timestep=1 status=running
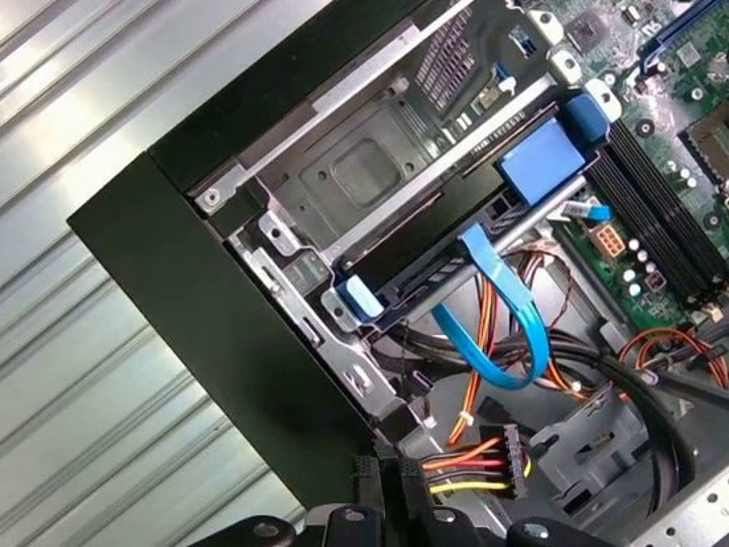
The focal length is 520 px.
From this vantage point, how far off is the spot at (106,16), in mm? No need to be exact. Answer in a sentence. The distance between the camera and the spot at (106,16) comes out to 335 millimetres.
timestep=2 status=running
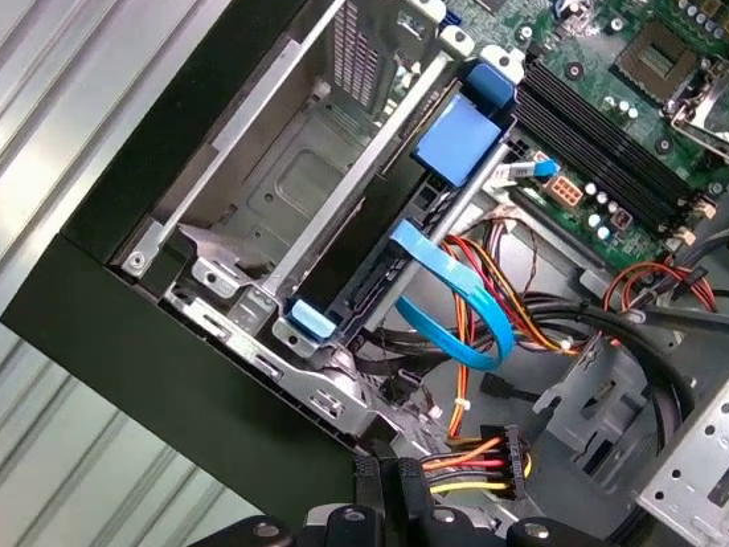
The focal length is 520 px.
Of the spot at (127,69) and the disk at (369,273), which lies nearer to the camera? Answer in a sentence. Looking at the spot at (127,69) and the disk at (369,273), the camera sits closer to the disk at (369,273).
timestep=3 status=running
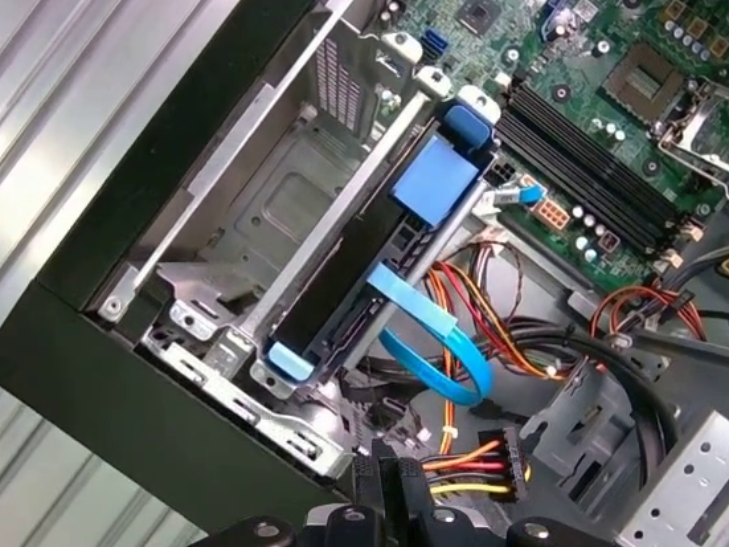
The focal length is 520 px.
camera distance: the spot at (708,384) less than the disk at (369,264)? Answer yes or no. No
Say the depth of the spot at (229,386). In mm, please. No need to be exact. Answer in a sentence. The camera is separated from the spot at (229,386) by 175 millimetres.
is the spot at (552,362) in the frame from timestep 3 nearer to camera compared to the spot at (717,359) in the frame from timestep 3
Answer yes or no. No
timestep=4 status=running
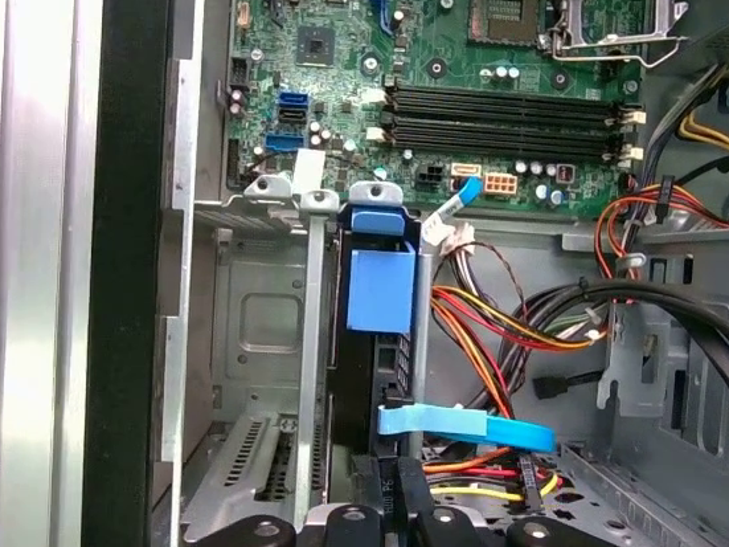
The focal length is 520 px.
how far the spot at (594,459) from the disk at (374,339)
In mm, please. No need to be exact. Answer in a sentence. The spot at (594,459) and the disk at (374,339) are 232 millimetres apart.
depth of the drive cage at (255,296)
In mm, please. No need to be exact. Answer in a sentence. Measured from the camera, the drive cage at (255,296) is 321 millimetres away.
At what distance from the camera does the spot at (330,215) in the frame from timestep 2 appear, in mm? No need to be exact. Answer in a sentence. The estimated depth of the spot at (330,215) in the frame from timestep 2 from the camera is 189 millimetres.
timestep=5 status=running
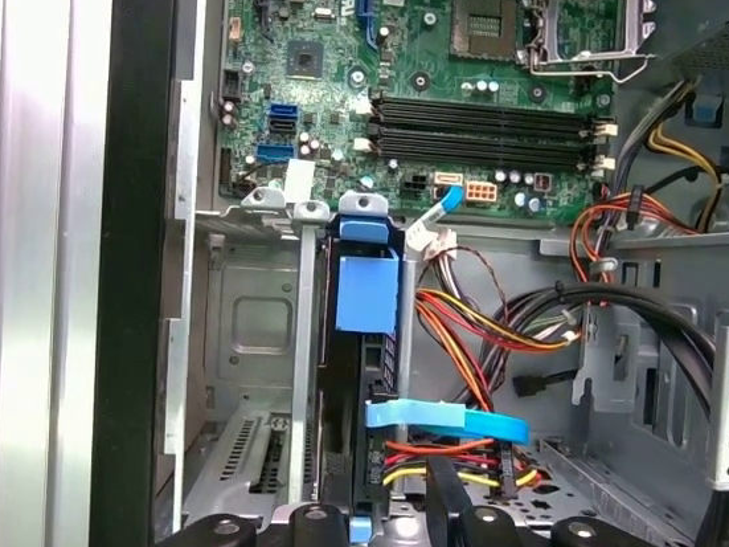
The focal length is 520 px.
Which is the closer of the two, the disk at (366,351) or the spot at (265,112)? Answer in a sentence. Checking the disk at (366,351) against the spot at (265,112), the one with less depth is the disk at (366,351).
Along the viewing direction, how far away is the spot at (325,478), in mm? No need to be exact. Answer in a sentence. Seen from the camera, the spot at (325,478) lies at a depth of 187 millimetres.
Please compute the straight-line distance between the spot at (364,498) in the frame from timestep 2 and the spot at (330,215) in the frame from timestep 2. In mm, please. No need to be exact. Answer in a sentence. Between the spot at (364,498) in the frame from timestep 2 and the spot at (330,215) in the frame from timestep 2, the distance is 102 millimetres.
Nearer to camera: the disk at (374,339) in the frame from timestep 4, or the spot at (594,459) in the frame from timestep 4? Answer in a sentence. Comparing how far the disk at (374,339) in the frame from timestep 4 and the spot at (594,459) in the frame from timestep 4 are from the camera, the nearer is the disk at (374,339) in the frame from timestep 4.
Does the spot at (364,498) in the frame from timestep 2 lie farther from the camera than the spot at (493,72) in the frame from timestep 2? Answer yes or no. No
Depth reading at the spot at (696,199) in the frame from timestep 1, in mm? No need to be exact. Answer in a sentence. The depth of the spot at (696,199) in the frame from timestep 1 is 341 millimetres.
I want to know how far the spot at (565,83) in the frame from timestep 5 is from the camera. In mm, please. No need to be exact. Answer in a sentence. The camera is separated from the spot at (565,83) in the frame from timestep 5 by 334 millimetres.
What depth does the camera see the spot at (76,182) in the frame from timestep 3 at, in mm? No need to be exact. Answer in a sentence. The z-distance from the camera to the spot at (76,182) in the frame from timestep 3 is 335 millimetres.
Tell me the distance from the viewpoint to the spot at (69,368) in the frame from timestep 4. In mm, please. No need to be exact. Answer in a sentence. From the lens, the spot at (69,368) in the frame from timestep 4 is about 319 millimetres away.
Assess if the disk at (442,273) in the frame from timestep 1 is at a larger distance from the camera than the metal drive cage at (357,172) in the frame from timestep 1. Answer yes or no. No
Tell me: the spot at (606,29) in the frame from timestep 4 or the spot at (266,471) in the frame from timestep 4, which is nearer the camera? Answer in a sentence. Of the two, the spot at (606,29) in the frame from timestep 4 and the spot at (266,471) in the frame from timestep 4, the one nearest the camera is the spot at (266,471) in the frame from timestep 4.
